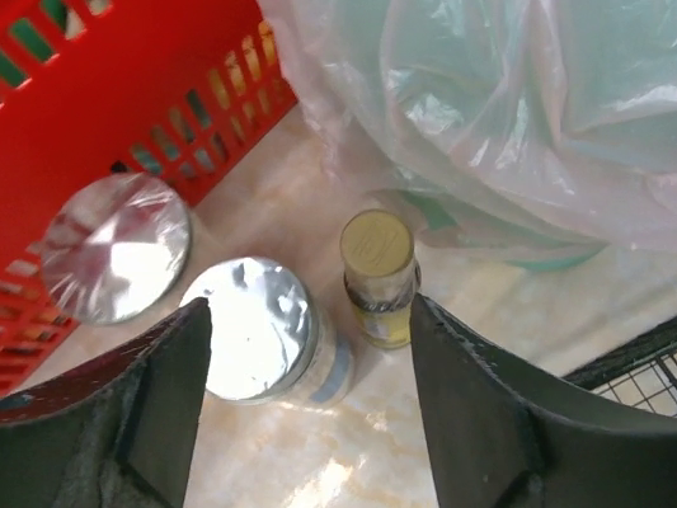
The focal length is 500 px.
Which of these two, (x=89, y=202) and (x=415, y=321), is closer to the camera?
(x=415, y=321)

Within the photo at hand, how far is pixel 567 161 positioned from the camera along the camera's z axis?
4.74 inches

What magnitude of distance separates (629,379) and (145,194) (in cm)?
28.5

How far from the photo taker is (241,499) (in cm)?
31.4

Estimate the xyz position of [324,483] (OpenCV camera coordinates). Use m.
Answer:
(-0.009, 0.142, 0.311)

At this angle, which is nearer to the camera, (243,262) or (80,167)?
(243,262)

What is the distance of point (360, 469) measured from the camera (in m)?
0.312

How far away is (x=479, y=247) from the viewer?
0.813 feet

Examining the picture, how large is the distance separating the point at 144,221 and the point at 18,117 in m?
0.070

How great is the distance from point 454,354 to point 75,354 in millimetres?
340

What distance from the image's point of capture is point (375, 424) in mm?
319

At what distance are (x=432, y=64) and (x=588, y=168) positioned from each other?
0.148ft

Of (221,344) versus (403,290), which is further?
(403,290)

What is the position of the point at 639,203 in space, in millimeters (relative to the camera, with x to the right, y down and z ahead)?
(73, -12, 121)

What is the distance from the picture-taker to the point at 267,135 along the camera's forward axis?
39.7 cm

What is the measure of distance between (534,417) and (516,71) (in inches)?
3.02

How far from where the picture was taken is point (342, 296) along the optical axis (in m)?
0.348

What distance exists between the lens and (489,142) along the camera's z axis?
0.402ft

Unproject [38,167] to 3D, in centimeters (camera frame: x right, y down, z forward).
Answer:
(-14.5, -4.2, 23.3)

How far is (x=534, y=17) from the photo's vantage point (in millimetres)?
103

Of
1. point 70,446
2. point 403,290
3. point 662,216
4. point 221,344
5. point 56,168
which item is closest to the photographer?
point 70,446

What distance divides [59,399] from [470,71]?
106 mm

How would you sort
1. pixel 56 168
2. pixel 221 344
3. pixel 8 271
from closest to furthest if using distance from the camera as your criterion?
pixel 221 344
pixel 56 168
pixel 8 271
